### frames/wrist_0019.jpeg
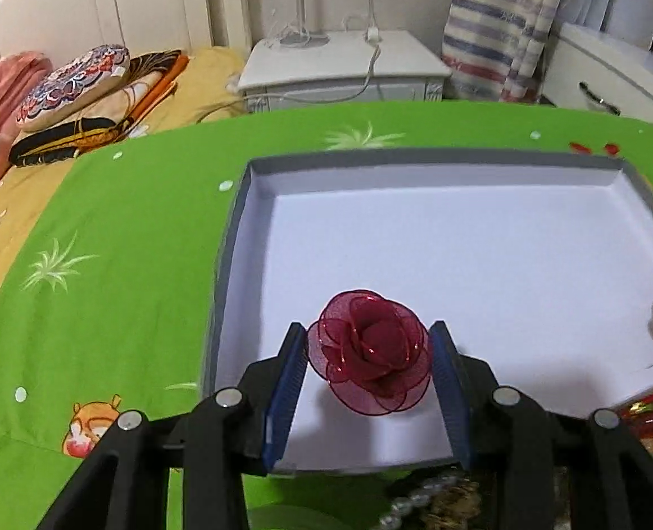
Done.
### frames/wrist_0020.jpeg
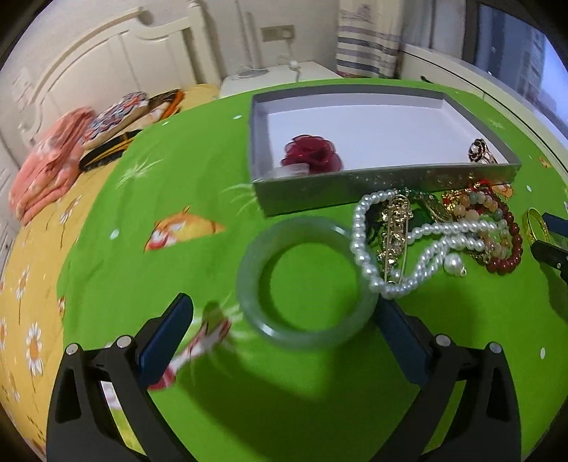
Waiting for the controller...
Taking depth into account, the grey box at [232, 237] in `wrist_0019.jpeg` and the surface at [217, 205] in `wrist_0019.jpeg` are 67 mm apart.
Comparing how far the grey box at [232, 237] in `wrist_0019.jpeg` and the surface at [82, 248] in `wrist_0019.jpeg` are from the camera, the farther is the surface at [82, 248] in `wrist_0019.jpeg`.
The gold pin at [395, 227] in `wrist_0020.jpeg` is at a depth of 126 mm.
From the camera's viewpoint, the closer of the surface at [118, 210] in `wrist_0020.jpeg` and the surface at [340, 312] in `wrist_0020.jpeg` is the surface at [340, 312] in `wrist_0020.jpeg`.
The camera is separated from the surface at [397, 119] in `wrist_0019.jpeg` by 281 mm.
